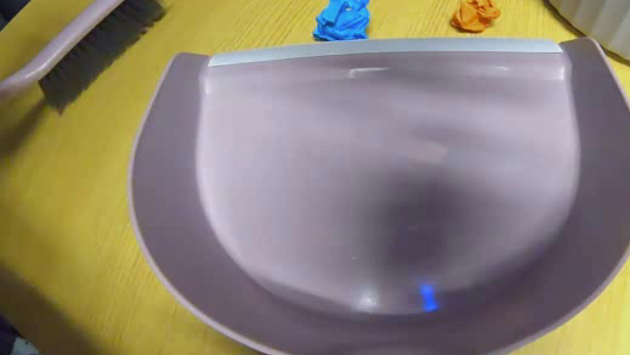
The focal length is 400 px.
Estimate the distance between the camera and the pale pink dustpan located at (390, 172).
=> The pale pink dustpan located at (390, 172) is at a depth of 17.0 cm.
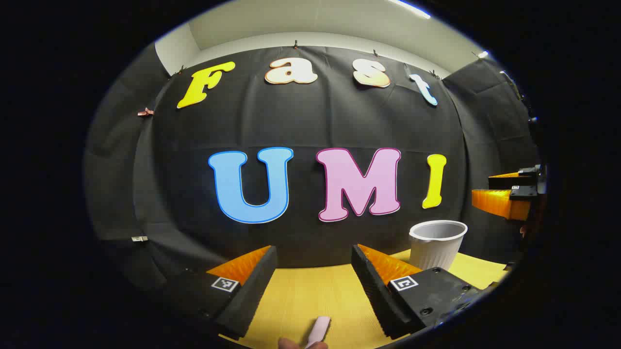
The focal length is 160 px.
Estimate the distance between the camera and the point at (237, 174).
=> The point at (237, 174) is at a depth of 50.8 cm.
